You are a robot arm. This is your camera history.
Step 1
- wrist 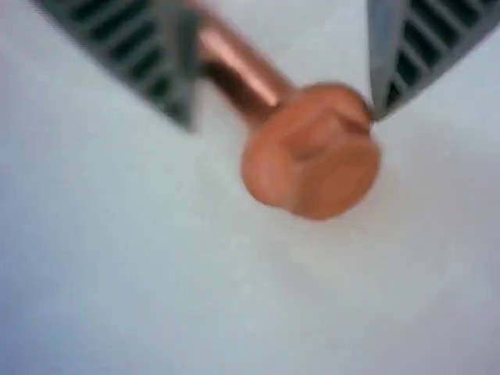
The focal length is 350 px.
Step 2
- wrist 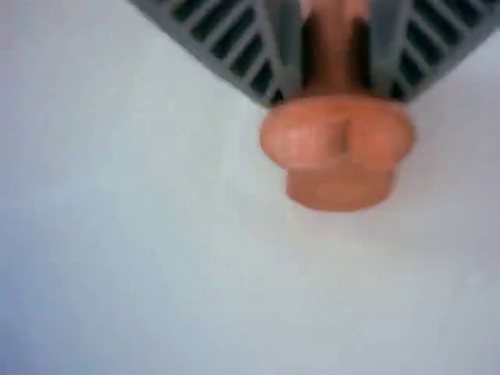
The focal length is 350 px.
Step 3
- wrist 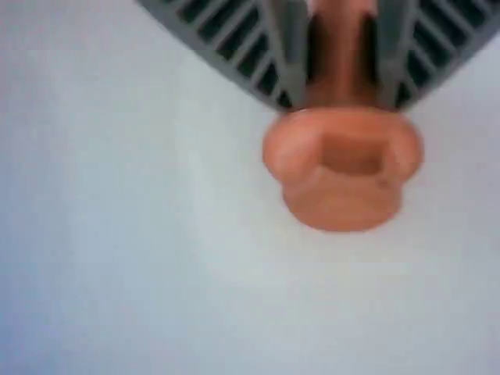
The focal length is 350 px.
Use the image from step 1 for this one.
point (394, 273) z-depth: 6.7 in.
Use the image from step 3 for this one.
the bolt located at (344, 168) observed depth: 2.9 in.
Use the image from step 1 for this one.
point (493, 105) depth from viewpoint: 5.7 in.
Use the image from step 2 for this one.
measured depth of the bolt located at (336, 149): 2.7 in.
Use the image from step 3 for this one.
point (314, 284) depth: 6.3 in.
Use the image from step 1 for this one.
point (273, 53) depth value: 5.1 in.
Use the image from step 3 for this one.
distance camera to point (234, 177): 5.5 in.
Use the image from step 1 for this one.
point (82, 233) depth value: 5.6 in.
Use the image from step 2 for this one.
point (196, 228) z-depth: 5.4 in.
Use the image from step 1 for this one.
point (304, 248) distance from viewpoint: 6.3 in.
